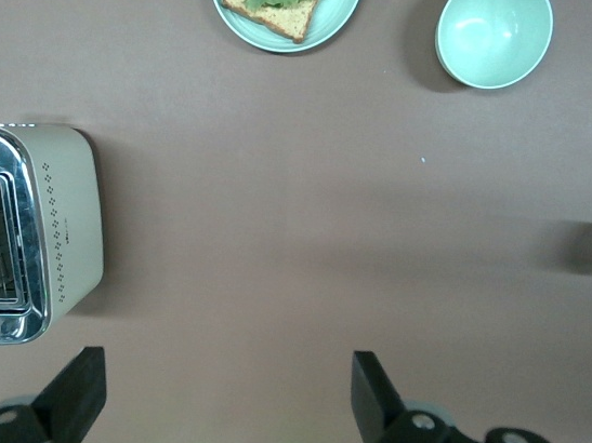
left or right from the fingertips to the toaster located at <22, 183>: left
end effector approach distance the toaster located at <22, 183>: 28.3 centimeters
